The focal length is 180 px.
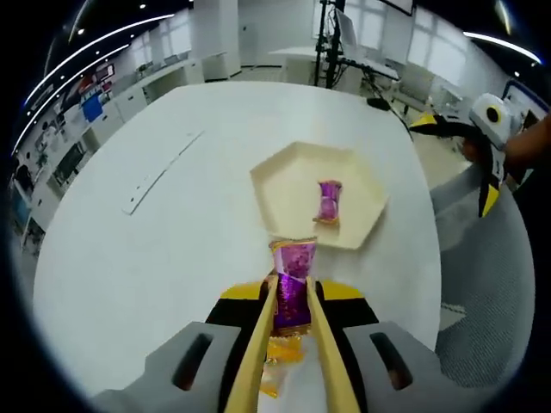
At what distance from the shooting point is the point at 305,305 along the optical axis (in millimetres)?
110

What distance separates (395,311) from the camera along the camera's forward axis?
7.21 inches

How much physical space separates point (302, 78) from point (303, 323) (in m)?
2.446

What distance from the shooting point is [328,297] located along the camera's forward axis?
82 mm

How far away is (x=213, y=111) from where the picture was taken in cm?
49.6

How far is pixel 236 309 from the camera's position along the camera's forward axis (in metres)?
0.073

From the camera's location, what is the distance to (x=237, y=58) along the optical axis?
10.077 ft

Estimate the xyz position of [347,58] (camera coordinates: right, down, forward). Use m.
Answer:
(0.241, -0.603, 0.551)

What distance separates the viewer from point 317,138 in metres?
0.399

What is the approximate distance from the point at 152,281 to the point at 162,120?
0.584 metres

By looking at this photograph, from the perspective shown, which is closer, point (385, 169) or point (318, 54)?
point (385, 169)

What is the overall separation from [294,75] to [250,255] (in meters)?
2.355

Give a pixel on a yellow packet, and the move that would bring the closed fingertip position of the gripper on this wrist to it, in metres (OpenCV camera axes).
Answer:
(280, 357), offset (-0.007, 0.115, 0.019)

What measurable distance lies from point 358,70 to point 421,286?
104.21 inches

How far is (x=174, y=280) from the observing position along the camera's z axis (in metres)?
0.202

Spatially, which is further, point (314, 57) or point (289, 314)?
point (314, 57)

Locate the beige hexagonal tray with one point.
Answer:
(280, 185)

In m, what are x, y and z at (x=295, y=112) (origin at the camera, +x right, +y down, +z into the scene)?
(0.018, -0.264, 0.481)

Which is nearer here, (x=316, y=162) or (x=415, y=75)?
(x=316, y=162)
